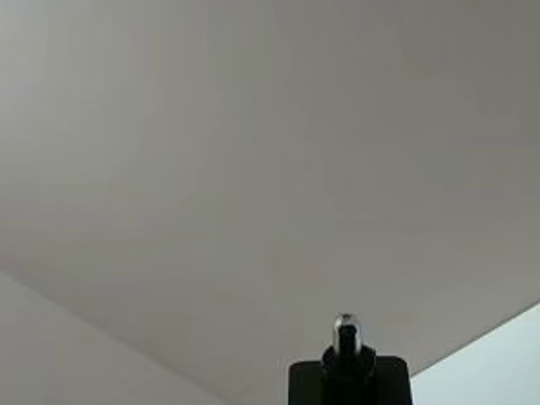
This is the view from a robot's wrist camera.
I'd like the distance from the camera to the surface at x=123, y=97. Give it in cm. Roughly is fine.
63 cm.
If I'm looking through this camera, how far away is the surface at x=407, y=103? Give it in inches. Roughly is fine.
20 in.
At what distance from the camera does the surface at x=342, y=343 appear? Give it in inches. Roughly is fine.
7 in.
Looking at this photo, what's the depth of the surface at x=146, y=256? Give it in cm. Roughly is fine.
79 cm.
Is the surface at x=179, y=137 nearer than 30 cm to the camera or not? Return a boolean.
False
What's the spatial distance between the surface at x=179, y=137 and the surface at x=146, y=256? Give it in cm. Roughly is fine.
20 cm.
